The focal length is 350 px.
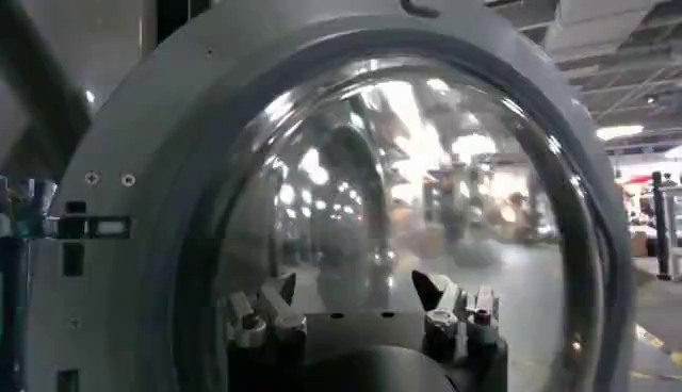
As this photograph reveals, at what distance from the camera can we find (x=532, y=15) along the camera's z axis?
5.809 m

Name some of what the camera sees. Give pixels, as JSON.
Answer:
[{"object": "bulging glass", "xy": [405, 201]}]
